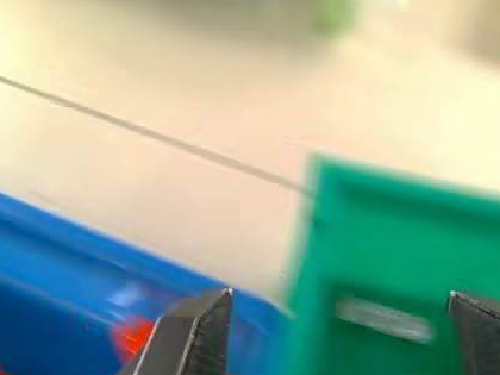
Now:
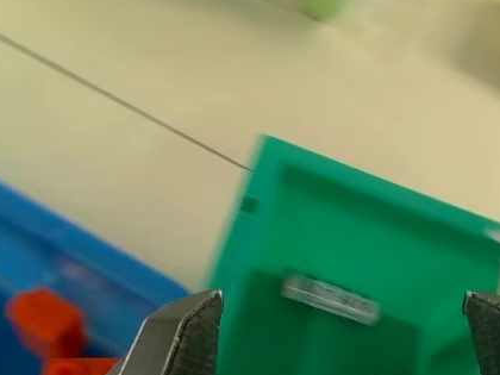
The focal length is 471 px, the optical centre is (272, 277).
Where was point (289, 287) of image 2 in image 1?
moved
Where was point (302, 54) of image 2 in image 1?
[324, 67]
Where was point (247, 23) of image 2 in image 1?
[269, 47]
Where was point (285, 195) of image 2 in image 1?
[344, 209]
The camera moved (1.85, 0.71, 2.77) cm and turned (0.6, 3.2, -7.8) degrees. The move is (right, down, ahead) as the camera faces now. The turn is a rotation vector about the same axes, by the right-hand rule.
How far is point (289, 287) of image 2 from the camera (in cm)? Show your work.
Match in image 1: it moved, so can't triangulate
Depth: about 20.9 cm
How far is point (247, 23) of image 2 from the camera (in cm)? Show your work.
Match in image 1: (269, 47)
Lens distortion: small
Without the rotation = (269, 47) rotated by (-0.6, -3.2, 7.8) degrees = (274, 53)
Parallax in y = 53 - 23 = 30 px
Pixels from centre = 53 - 277 = -224 px
Depth = (focal length * move down - pixels from centre * move ahead) / parallax = (471 * 0.71 - (-224) * 2.77) / 30 = (334.41 - (-620.48)) / 30 = 954.89 / 30 = 31.8 cm
